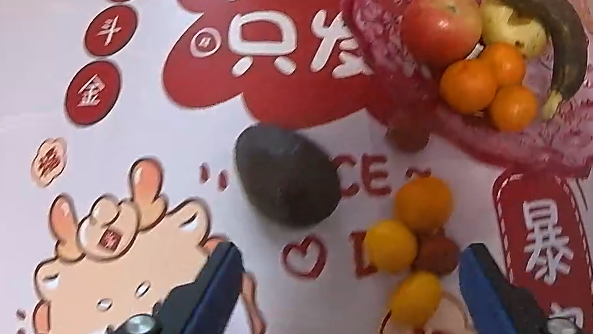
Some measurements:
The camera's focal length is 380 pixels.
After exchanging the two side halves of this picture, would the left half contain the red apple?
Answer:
Yes.
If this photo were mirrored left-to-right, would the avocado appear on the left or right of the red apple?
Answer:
Right.
